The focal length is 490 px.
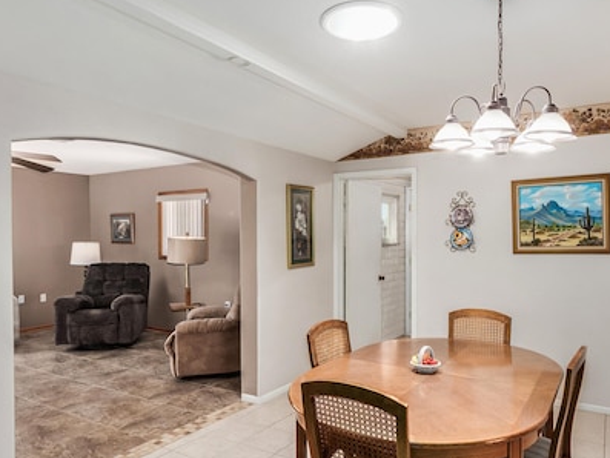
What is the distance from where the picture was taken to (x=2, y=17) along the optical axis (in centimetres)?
216

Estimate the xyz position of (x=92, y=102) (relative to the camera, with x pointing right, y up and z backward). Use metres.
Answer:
(-1.17, 0.70, -2.85)

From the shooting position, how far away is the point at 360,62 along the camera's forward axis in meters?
2.90

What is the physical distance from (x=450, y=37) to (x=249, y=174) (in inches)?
78.9

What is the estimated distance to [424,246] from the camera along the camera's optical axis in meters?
4.44

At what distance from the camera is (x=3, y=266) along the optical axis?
8.00 ft

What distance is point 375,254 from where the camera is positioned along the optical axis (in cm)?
556

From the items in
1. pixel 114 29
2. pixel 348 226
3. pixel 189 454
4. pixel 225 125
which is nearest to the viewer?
pixel 114 29

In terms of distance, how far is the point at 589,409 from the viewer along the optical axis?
3.65 meters

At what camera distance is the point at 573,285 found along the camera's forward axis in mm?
3719

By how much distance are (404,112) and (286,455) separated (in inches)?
108

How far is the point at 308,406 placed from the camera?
5.41 ft

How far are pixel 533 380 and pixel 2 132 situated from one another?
2.74 meters

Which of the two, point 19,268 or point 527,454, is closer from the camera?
point 527,454

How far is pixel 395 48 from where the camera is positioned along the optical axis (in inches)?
105

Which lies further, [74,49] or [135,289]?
[135,289]

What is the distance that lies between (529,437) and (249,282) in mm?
2762

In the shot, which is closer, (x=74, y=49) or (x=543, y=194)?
(x=74, y=49)

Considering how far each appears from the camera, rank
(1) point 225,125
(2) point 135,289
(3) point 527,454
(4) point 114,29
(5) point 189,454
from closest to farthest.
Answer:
(3) point 527,454 < (4) point 114,29 < (5) point 189,454 < (1) point 225,125 < (2) point 135,289

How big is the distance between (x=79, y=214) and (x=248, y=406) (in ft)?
17.4

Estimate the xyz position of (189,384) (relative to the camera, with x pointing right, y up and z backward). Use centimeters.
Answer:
(-106, -145, -455)

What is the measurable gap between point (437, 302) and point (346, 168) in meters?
1.62

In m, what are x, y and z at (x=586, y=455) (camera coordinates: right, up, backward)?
(1.78, -1.43, -2.93)
